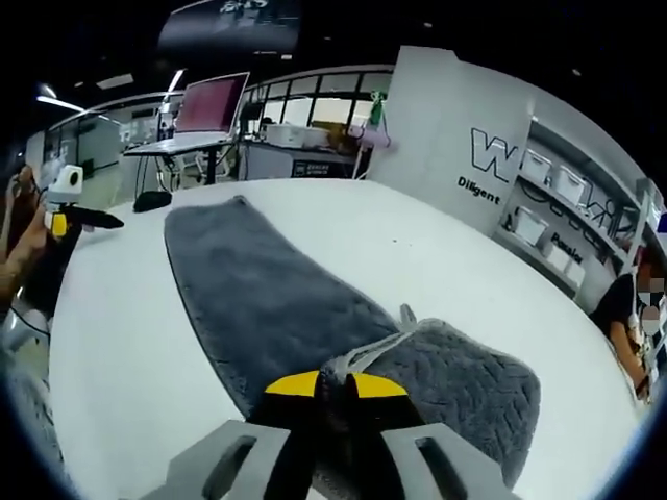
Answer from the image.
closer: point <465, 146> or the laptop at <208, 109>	laptop at <208, 109>
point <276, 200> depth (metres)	0.50
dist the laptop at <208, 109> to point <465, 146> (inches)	98
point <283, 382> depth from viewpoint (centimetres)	9
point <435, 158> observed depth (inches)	84
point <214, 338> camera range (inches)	6
